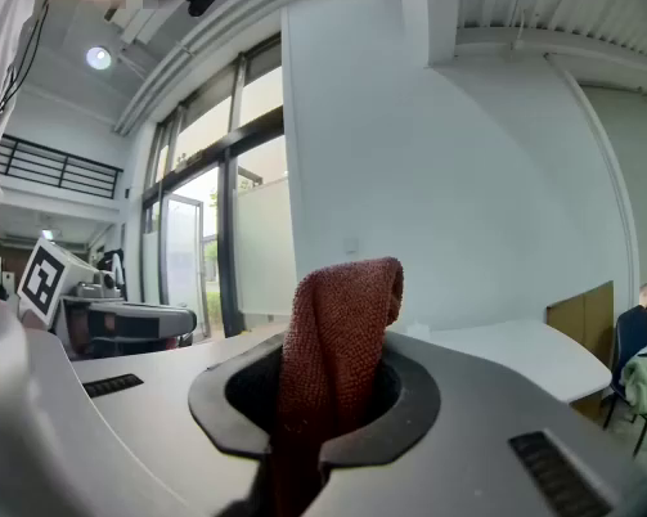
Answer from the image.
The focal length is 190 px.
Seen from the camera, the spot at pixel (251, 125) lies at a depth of 177.3cm.
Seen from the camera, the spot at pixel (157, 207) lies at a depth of 267.1cm.
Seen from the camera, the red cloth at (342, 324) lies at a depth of 8.2cm.
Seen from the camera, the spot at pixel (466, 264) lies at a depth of 89.0cm.
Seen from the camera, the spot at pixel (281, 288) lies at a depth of 168.7cm.
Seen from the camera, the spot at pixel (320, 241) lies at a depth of 119.8cm.
